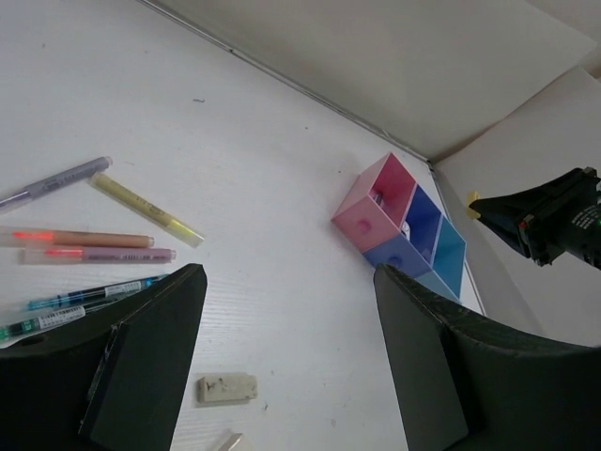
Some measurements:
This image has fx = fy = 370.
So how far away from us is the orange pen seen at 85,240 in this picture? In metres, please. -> 0.305
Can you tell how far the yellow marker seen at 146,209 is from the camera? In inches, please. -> 14.0
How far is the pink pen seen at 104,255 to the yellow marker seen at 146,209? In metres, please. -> 0.064
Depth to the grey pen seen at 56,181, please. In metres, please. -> 0.311
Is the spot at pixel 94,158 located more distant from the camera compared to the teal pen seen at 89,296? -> Yep
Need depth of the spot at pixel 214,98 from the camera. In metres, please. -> 0.506
